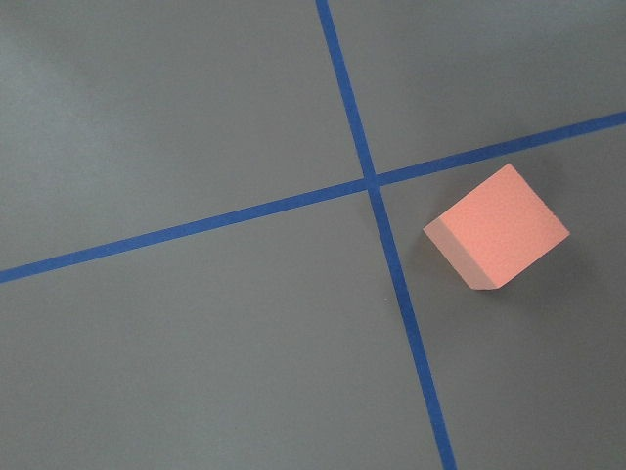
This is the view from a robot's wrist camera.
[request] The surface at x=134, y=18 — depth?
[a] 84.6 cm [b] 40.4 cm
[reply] [b] 40.4 cm
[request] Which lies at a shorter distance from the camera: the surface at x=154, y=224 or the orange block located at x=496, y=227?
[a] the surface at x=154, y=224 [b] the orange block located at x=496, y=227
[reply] [b] the orange block located at x=496, y=227
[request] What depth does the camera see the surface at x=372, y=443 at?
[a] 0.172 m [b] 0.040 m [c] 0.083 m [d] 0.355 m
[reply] [d] 0.355 m
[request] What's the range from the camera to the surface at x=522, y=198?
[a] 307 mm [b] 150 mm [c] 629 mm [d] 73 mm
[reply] [a] 307 mm
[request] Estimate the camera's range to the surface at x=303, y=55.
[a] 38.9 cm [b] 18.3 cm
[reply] [a] 38.9 cm
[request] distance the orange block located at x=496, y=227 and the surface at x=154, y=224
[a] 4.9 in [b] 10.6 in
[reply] [b] 10.6 in
